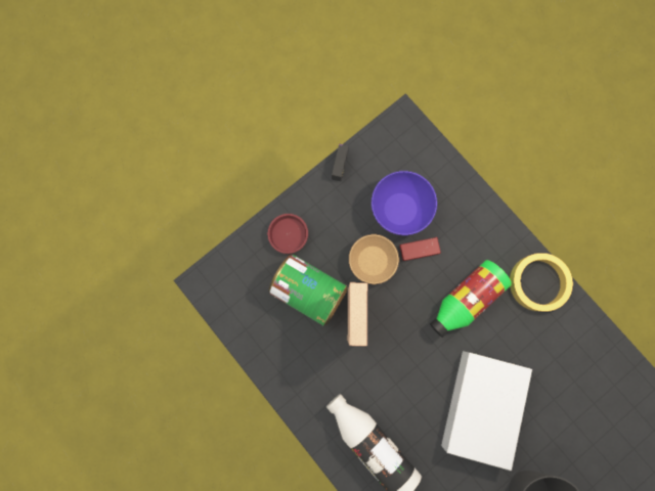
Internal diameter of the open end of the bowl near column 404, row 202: 10.3 cm
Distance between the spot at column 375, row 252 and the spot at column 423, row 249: 8.1 cm
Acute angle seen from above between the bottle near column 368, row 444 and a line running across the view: 49°
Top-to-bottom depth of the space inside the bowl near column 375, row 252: 2.5 cm
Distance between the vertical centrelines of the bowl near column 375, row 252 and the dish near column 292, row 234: 15.1 cm
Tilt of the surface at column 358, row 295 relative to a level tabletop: 0°
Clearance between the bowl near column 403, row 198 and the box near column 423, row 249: 2.1 cm
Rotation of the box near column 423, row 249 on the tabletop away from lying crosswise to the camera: 11°
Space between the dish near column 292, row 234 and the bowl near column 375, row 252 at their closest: 7.8 cm
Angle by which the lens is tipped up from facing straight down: 8°
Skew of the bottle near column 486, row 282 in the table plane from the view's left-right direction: 42°
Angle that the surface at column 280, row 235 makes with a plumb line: 90°
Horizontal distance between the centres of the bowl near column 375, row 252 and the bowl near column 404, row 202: 10.2 cm
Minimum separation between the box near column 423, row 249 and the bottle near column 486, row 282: 5.9 cm
